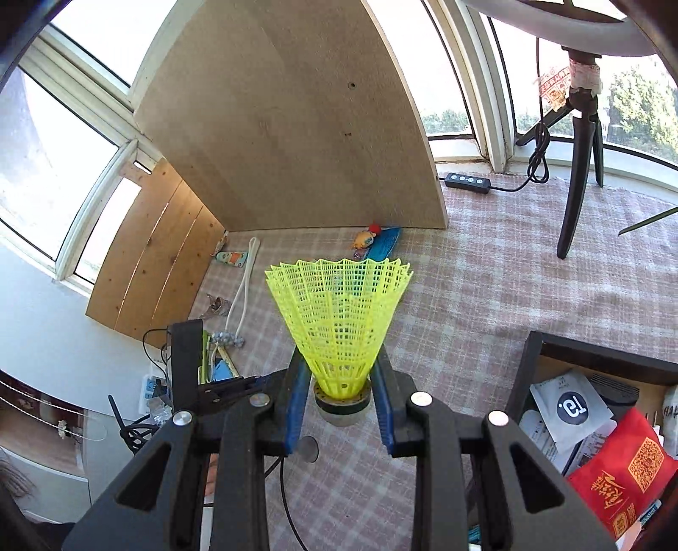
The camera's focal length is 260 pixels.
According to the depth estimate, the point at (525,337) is 22 cm from the camera.
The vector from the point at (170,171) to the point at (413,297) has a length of 66 cm.
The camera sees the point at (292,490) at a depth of 27 cm.
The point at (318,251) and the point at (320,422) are 26 cm apart.
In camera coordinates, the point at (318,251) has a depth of 43 cm.
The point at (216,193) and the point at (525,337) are 60 cm apart.
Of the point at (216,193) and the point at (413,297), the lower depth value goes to the point at (413,297).
